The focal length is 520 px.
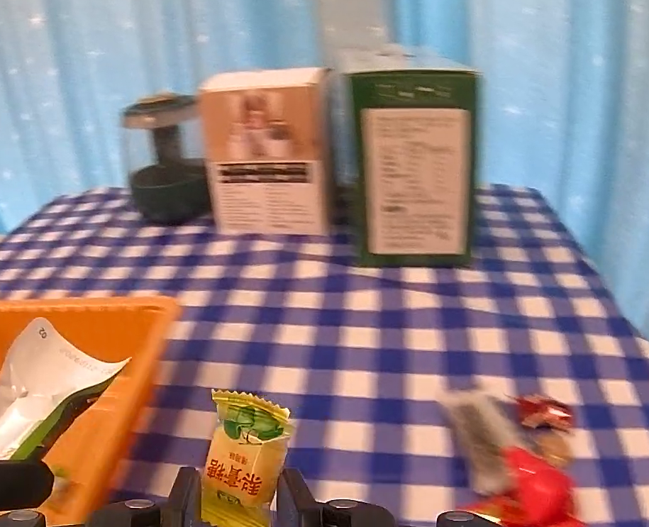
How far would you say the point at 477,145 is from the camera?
49.2 cm

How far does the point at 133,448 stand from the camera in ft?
1.15

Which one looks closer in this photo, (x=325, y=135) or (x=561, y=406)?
(x=561, y=406)

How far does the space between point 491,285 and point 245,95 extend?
1.077 ft

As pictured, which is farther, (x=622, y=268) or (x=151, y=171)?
(x=622, y=268)

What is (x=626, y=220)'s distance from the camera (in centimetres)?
76.4

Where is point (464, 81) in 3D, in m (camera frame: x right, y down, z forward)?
(0.132, -0.170, 0.463)

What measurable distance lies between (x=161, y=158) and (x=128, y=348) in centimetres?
34.9

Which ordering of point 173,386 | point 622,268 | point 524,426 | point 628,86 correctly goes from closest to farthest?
1. point 524,426
2. point 173,386
3. point 628,86
4. point 622,268

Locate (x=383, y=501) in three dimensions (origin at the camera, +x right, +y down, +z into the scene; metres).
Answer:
(0.041, 0.147, 0.310)

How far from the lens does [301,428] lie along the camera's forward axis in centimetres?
36.8

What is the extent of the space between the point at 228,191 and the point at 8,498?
51.0 centimetres

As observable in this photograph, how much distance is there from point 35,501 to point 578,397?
1.249ft

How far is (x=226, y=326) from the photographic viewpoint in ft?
1.56

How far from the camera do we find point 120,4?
0.87 metres

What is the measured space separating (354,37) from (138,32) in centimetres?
43.5

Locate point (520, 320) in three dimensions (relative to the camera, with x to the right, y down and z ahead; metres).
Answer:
(0.180, 0.046, 0.464)

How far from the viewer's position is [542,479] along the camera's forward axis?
0.879ft

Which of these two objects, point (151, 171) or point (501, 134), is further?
point (501, 134)

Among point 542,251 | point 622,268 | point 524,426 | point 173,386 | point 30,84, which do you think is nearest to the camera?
point 524,426

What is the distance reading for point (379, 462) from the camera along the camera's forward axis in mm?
337

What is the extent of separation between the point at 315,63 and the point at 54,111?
58.5 cm

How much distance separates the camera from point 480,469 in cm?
31.1
